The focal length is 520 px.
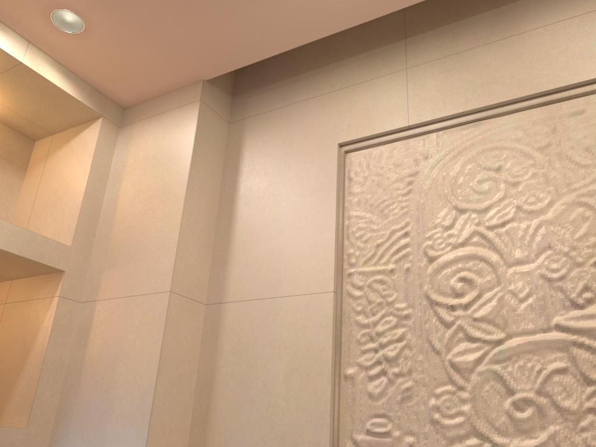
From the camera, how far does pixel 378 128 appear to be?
145 cm

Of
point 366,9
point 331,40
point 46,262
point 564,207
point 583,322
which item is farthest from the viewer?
point 331,40

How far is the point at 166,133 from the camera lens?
1.69 m

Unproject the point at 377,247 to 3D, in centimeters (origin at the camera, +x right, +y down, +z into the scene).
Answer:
(21, 6, 134)

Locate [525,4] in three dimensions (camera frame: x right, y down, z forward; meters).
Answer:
(0.60, -0.58, 1.36)

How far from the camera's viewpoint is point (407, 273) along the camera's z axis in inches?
50.2

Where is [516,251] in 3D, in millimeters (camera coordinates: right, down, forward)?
(494, 62, 1166)

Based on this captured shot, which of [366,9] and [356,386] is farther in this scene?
[366,9]

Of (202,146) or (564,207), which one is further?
(202,146)

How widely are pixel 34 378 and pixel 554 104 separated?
1.56 metres

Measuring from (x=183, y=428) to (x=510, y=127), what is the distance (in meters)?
1.15

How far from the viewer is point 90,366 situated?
4.81ft

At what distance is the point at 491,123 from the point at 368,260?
1.53 ft

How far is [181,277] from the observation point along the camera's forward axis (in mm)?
1461

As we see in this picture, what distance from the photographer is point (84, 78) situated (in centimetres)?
173

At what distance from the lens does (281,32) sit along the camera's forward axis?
1490 mm

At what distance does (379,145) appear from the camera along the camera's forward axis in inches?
57.6

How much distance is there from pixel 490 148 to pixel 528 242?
0.27 metres

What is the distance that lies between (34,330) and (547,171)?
1468 mm

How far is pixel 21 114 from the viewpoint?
1.81 metres

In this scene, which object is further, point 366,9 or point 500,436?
point 366,9

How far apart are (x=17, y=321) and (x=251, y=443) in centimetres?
85

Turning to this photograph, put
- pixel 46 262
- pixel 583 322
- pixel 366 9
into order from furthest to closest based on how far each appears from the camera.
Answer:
pixel 46 262 → pixel 366 9 → pixel 583 322
